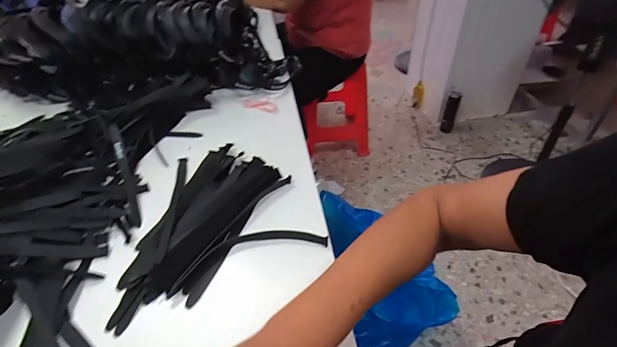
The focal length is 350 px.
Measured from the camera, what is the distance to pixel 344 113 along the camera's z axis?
2.007 m

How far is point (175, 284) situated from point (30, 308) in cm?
14.8

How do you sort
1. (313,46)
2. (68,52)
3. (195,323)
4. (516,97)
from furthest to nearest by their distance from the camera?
(516,97) > (313,46) > (68,52) > (195,323)

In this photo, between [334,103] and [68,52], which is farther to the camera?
[334,103]

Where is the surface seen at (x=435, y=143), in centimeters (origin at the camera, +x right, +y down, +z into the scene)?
(63.5, -14.9, 172.4)

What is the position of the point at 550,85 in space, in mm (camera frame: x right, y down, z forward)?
(1376, -501, 1966)

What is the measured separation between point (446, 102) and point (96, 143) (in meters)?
1.501

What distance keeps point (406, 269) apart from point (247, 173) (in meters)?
0.270

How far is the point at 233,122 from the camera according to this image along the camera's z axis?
2.122ft

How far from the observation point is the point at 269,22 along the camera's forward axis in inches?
39.67

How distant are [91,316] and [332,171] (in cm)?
133.8

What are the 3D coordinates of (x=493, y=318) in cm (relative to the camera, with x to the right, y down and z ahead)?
(59.2, 46.2, 110.2)

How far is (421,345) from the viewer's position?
3.442 feet

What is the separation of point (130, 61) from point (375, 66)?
1978 mm

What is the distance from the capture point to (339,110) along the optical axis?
6.701ft

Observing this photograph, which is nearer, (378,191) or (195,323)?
(195,323)

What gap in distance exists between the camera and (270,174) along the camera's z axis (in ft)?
1.722

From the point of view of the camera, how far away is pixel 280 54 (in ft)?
3.148

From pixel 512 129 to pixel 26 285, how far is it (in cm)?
194.8

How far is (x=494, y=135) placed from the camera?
68.47 inches

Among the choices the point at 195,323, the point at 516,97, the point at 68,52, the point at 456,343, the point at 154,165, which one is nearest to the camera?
the point at 195,323

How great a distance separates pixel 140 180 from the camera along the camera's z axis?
20.64 inches
